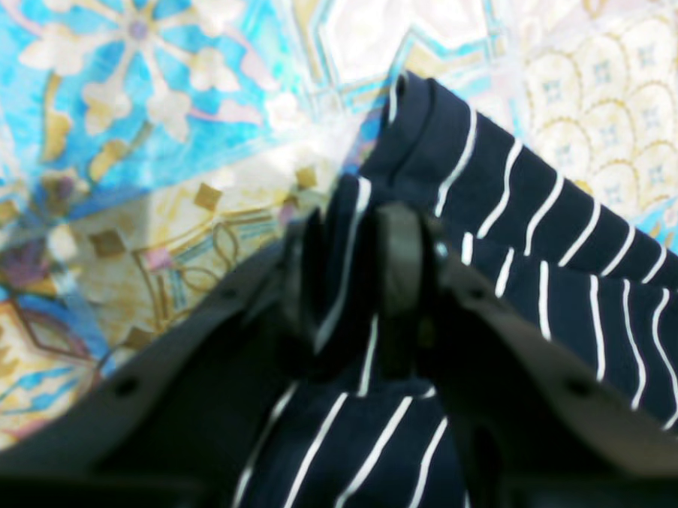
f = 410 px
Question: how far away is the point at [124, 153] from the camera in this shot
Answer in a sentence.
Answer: Along the camera's viewing axis, the point at [124, 153] is 130 millimetres out.

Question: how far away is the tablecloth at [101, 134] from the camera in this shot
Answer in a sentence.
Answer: Along the camera's viewing axis, the tablecloth at [101, 134] is 128 millimetres out.

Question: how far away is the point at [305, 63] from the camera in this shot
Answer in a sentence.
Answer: Along the camera's viewing axis, the point at [305, 63] is 141 millimetres out.

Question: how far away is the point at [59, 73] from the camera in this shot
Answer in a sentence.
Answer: Along the camera's viewing axis, the point at [59, 73] is 123 millimetres out.

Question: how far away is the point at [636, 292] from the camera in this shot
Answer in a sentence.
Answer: Along the camera's viewing axis, the point at [636, 292] is 189 millimetres out.

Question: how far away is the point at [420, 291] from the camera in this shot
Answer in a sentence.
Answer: Along the camera's viewing axis, the point at [420, 291] is 91 millimetres out.

